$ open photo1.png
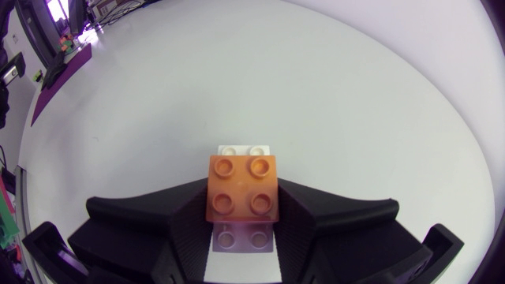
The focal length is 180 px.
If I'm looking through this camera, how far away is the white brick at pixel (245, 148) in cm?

Approx. 10.9 cm

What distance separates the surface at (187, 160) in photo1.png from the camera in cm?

Approx. 17.8 cm

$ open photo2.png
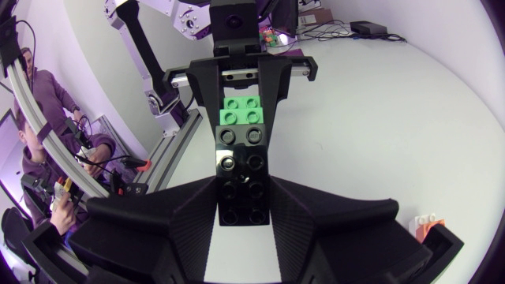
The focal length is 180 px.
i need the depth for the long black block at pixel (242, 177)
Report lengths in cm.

Approx. 10.2 cm

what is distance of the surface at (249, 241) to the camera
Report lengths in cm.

Approx. 21.0 cm

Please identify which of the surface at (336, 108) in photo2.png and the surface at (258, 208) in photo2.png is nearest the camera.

The surface at (258, 208) in photo2.png

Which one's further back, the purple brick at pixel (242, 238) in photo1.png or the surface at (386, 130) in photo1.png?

The surface at (386, 130) in photo1.png

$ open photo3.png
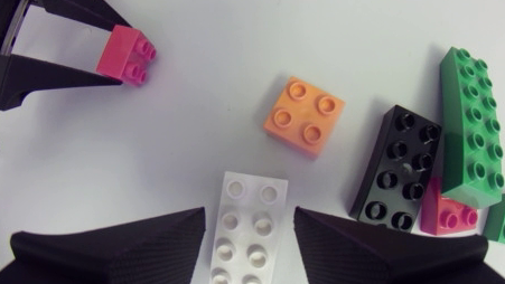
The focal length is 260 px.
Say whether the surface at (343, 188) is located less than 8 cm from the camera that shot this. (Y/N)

N

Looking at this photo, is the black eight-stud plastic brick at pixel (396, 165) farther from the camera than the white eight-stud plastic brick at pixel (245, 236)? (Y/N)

N

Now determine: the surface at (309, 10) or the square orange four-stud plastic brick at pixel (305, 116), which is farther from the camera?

The surface at (309, 10)

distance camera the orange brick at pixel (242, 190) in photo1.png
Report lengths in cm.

Approx. 8.2 cm

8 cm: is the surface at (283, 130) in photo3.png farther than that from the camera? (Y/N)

Y

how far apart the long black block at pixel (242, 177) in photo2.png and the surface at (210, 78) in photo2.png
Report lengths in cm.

Approx. 8.5 cm

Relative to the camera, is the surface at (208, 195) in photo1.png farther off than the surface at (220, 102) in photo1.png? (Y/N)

N

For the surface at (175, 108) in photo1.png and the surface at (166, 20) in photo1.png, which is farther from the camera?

The surface at (166, 20) in photo1.png

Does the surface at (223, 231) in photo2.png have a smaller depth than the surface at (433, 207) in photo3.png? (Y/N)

N

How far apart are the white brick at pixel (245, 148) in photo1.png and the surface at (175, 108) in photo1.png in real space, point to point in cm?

Approx. 14.5 cm

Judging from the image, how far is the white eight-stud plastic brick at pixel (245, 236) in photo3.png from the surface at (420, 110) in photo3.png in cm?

Approx. 13.0 cm

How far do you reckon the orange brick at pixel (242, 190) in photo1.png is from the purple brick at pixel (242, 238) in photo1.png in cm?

Approx. 3.1 cm

